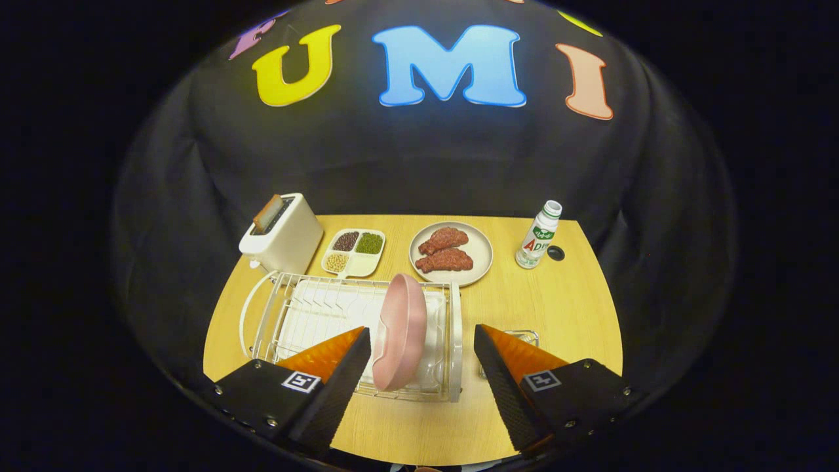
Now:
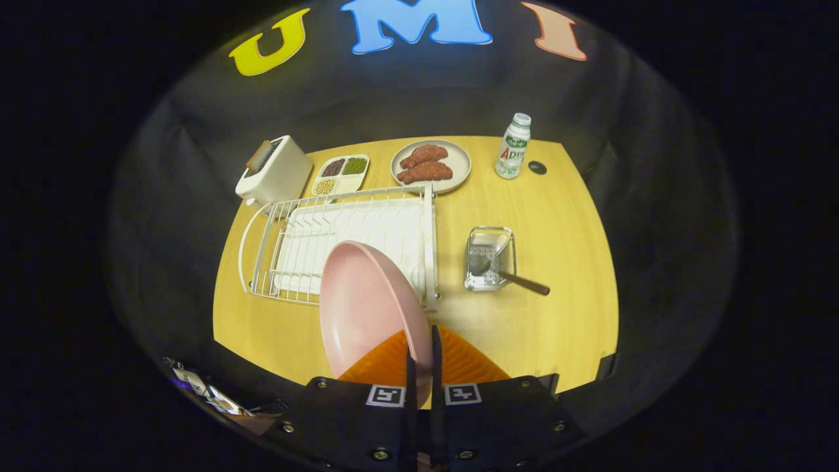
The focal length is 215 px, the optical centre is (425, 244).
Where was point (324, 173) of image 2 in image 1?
[335, 245]
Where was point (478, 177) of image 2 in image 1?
[499, 268]
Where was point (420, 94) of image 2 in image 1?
[445, 169]
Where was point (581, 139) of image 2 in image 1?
[595, 210]
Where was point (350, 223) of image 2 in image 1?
[364, 311]
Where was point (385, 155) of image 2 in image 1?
[402, 235]
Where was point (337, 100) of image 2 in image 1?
[358, 165]
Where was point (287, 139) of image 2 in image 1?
[299, 198]
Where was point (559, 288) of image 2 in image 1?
hidden
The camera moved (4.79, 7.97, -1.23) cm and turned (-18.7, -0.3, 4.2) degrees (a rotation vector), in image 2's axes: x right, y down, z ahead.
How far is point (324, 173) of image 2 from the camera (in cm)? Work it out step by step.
Match in image 1: (335, 245)
Lens distortion: too large to triangulate
Estimated depth ≈ 55.3 cm
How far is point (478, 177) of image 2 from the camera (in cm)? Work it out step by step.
Match in image 1: (499, 268)
Lens distortion: too large to triangulate
Estimated depth ≈ 50.5 cm
